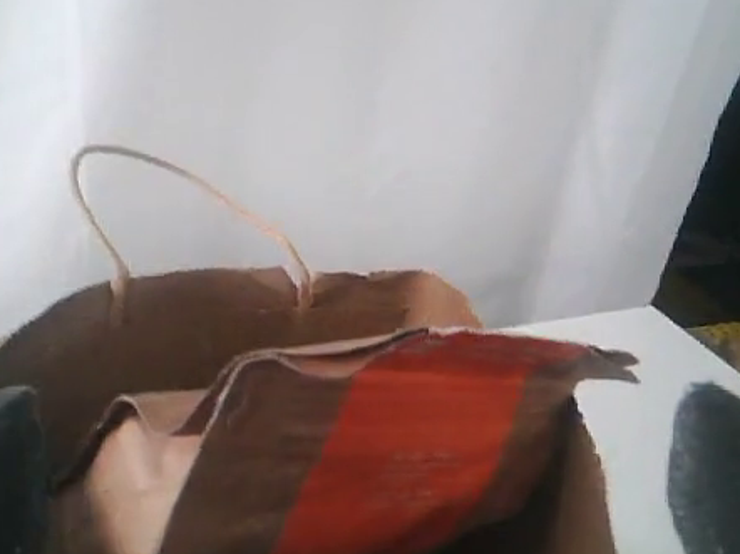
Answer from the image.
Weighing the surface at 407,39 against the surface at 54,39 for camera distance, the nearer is the surface at 54,39.
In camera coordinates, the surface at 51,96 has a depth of 0.530 metres.
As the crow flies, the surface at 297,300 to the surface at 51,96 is 0.336 metres.
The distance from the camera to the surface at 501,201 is 0.732 metres.
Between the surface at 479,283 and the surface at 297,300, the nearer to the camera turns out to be the surface at 297,300.
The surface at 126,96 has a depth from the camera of 0.549 metres.
